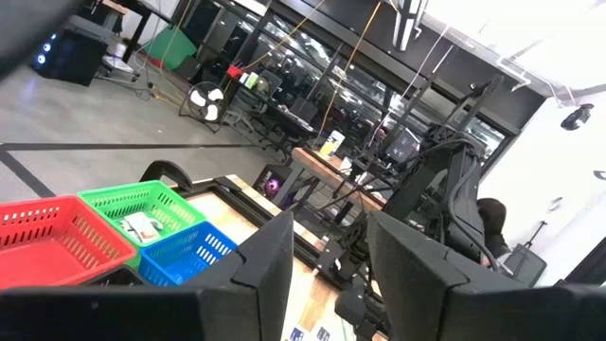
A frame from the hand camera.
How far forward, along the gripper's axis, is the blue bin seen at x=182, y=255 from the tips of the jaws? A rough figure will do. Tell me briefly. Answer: 0.30 metres more.
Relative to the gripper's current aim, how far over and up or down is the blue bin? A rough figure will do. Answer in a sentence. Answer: The move is 0.20 metres left and 0.22 metres down.
